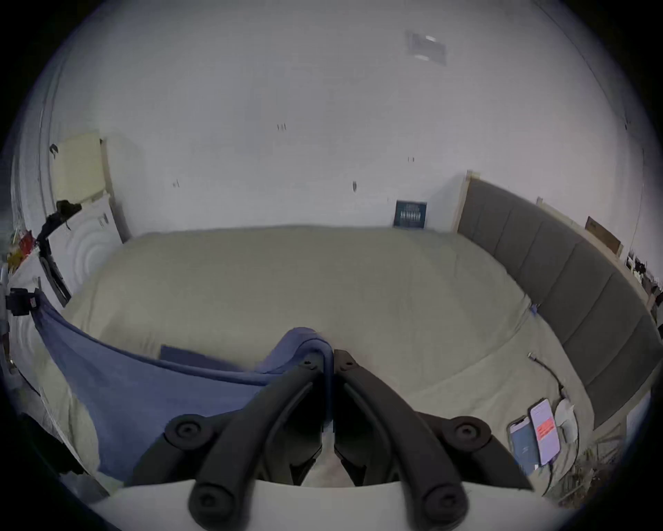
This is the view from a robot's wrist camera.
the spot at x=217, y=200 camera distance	0.889 m
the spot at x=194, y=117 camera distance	0.633 m
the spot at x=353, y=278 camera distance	0.577 m
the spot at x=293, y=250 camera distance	0.721 m
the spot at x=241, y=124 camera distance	0.694 m
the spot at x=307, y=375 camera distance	0.081 m
